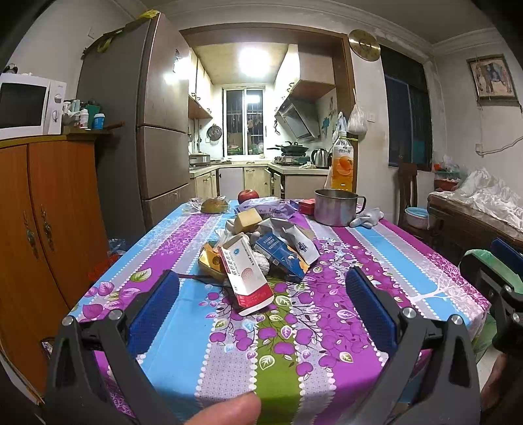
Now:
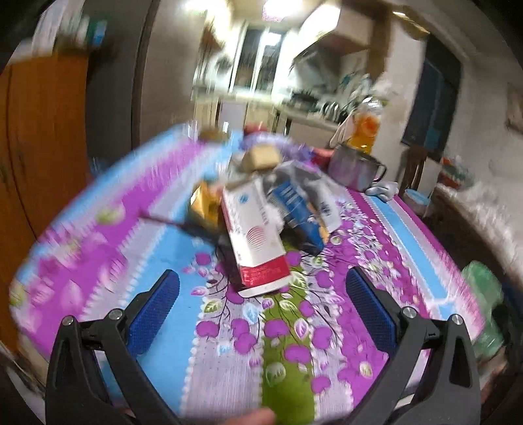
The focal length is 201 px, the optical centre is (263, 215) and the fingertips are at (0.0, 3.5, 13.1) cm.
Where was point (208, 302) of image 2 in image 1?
[218, 321]
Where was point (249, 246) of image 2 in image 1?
[243, 282]
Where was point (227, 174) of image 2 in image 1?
[225, 235]
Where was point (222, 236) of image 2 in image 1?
[225, 280]
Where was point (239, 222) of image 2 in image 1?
[235, 267]
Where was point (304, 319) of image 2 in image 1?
[289, 325]
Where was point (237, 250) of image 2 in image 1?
[234, 285]
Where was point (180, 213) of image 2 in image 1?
[194, 269]
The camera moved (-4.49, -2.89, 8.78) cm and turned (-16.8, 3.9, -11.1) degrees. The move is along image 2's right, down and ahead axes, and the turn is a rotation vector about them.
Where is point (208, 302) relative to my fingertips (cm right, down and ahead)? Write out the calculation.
Same point in image 1: (218, 321)
Lens distortion: too large to triangulate
Depth ≈ 16.9 cm
Right of the camera ≈ -5.1 cm
Down from the camera ≈ 8.1 cm
From the fingertips = (right, down, depth) - fingertips = (-5.1, 8.1, 16.9) - (0.0, 3.5, 13.1) = (-5.1, 4.6, 3.8) cm
Between the fingers? no
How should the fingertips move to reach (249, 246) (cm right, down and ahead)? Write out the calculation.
Same point in image 1: (243, 282)
Lens distortion: too large to triangulate
Depth ≈ 20.9 cm
Right of the camera = (x - centre x) · depth / focal length = (249 - 263) · 20.9 / 201 = -1.5 cm
Down from the camera = (y - centre y) · depth / focal length = (246 - 215) · 20.9 / 201 = 3.2 cm
From the fingertips = (right, down, depth) - fingertips = (-1.5, 3.2, 20.9) - (0.0, 3.5, 13.1) = (-1.5, -0.3, 7.8) cm
Between the fingers? no
